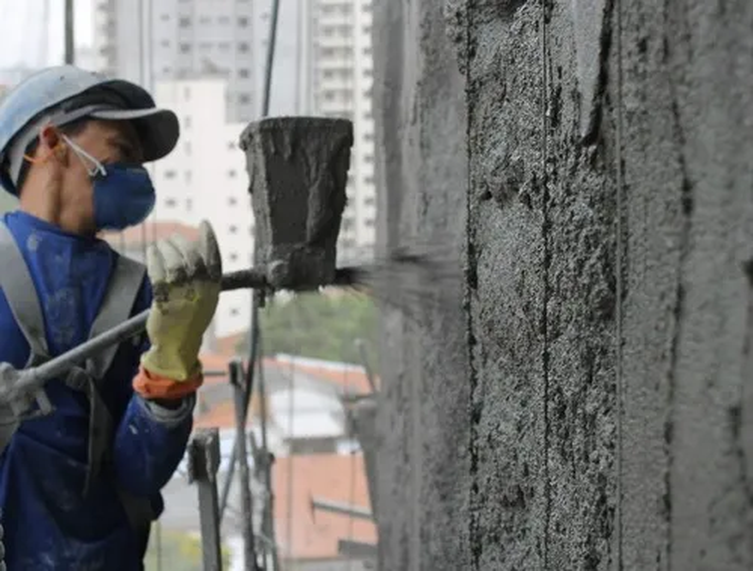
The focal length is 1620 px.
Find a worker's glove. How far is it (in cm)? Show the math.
Location: (181, 303)
Edge pixels: (169, 378), (202, 222)
Apparent size = √((202 − 169)² + (378 − 222)²) = 159 px
Physical size ≈ 19.8 cm
Depth = focal length × physical size ÷ apparent size = 1620 × 19.8 ÷ 159 = 201.7 cm
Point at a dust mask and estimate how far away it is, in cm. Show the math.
Location: (118, 192)
Edge pixels: (64, 136), (142, 220)
Apparent size = √((142 − 64)² + (220 − 136)²) = 115 px
Physical size ≈ 15.9 cm
Depth = focal length × physical size ÷ apparent size = 1620 × 15.9 ÷ 115 = 224.0 cm
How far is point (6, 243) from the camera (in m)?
2.204
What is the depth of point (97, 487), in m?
2.222
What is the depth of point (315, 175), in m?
2.159
